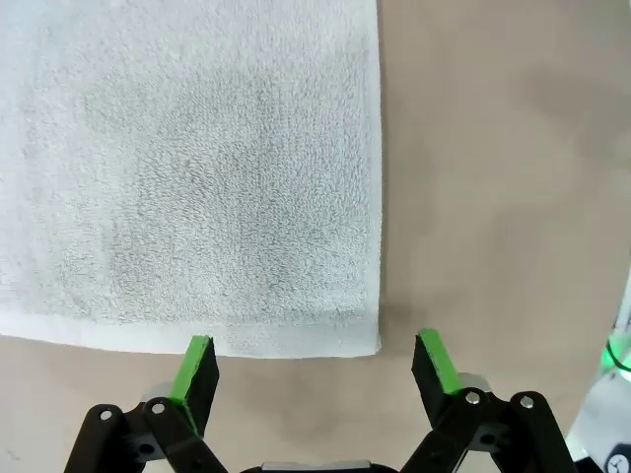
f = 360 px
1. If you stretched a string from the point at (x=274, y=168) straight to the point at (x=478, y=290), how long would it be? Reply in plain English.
The direct distance between the point at (x=274, y=168) and the point at (x=478, y=290) works out to 104 millimetres.
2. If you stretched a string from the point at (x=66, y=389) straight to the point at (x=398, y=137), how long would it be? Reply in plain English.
The direct distance between the point at (x=66, y=389) and the point at (x=398, y=137) works out to 242 millimetres.
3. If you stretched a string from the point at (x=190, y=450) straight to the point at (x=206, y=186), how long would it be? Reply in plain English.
The direct distance between the point at (x=190, y=450) and the point at (x=206, y=186) works out to 100 millimetres.
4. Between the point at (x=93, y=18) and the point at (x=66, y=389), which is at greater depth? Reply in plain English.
Checking the point at (x=93, y=18) against the point at (x=66, y=389), the farther from the camera turns out to be the point at (x=66, y=389).
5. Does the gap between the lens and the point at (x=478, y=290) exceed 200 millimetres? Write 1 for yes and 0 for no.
0
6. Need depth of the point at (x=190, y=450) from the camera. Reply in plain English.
From where the picture was taken, the point at (x=190, y=450) is about 75 millimetres away.
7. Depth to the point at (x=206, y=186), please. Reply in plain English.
From the look of it, the point at (x=206, y=186) is 141 millimetres from the camera.
